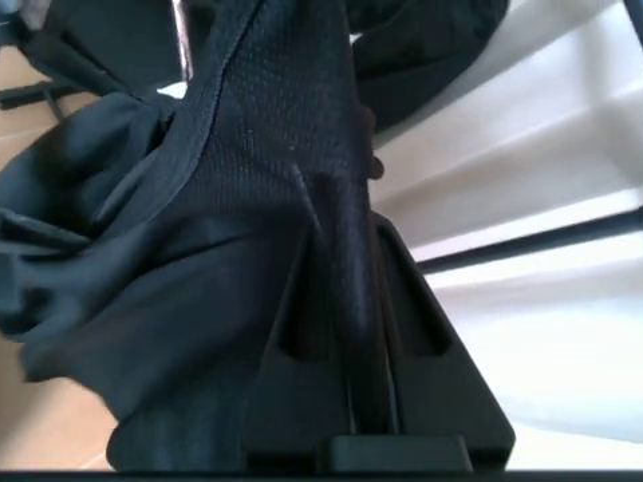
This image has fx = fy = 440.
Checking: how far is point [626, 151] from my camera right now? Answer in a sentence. I'd say 56.0 cm.
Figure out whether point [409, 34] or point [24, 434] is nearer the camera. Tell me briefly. Going with point [409, 34].
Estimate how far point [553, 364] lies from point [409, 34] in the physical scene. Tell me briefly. About 60.5 cm, straight-line.
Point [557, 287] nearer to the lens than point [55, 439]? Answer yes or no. Yes.
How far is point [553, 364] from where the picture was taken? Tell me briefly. Looks like 76.4 cm.
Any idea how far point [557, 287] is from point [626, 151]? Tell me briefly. Around 23.9 cm.
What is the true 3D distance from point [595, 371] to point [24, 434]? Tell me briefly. Approximately 118.8 cm.
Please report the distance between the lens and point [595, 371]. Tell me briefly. Maybe 70.8 cm.
